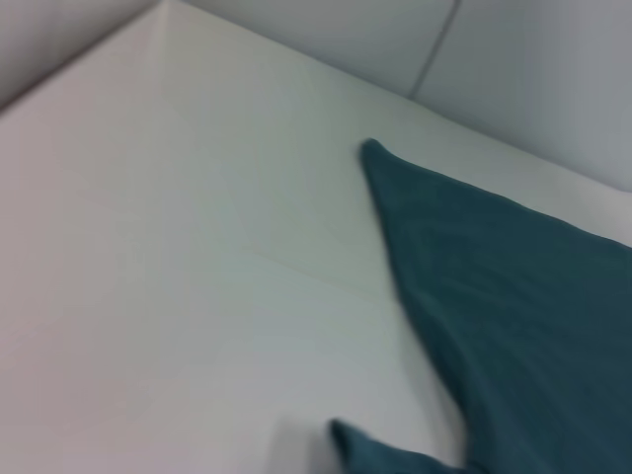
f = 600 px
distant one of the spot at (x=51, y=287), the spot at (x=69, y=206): the spot at (x=69, y=206)
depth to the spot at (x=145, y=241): 34 centimetres
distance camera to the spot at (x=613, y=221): 80 centimetres
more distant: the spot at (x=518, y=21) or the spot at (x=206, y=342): the spot at (x=518, y=21)
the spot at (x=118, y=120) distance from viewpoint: 46 centimetres
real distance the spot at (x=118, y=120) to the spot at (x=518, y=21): 66 centimetres
